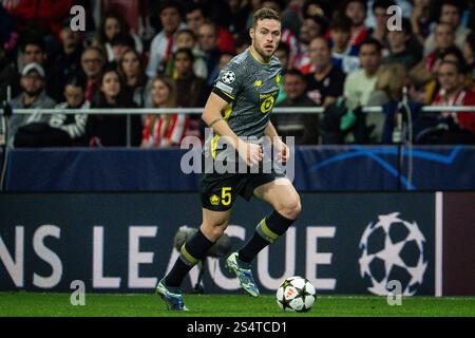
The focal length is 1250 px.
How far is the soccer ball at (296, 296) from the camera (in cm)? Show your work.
Edge pixels: (275, 294), (316, 294)
Actual span ≈ 32.4 cm
Apparent span = 316 - 275 = 41 px
Depth = focal length × actual span / apparent span = 1250 × 32.4 / 41 = 987.8 cm
